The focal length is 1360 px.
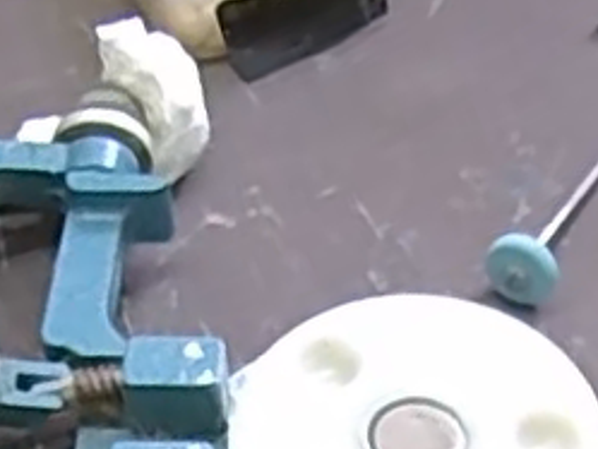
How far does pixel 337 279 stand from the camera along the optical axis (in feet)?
0.80

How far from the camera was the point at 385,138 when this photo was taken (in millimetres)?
272

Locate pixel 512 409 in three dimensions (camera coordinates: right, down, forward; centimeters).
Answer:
(3.2, 2.8, 20.3)

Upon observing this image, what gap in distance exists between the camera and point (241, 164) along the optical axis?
0.27m

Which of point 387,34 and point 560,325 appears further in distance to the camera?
point 387,34

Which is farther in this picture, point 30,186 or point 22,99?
point 22,99

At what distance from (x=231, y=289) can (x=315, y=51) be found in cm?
7.0

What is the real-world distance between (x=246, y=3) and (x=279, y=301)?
0.07m

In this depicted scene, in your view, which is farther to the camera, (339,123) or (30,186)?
(339,123)

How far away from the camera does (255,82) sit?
0.932ft

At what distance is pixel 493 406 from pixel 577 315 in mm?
41

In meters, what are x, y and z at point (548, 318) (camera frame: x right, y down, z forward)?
(0.044, 0.016, 0.238)

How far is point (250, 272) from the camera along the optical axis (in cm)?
24.7

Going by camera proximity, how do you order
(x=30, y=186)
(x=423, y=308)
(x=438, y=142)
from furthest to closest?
(x=438, y=142) → (x=30, y=186) → (x=423, y=308)

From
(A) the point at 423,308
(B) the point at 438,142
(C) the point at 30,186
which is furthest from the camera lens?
(B) the point at 438,142

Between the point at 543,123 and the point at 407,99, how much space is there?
0.03 m

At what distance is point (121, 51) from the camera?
253 millimetres

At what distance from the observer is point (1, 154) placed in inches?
9.44

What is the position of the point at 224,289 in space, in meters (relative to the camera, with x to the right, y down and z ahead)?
(-0.013, 0.012, 0.243)

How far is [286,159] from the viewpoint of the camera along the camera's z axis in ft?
0.88

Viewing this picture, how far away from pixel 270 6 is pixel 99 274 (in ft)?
0.28

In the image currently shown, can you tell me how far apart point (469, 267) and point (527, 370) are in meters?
0.04

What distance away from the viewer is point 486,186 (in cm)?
26.1
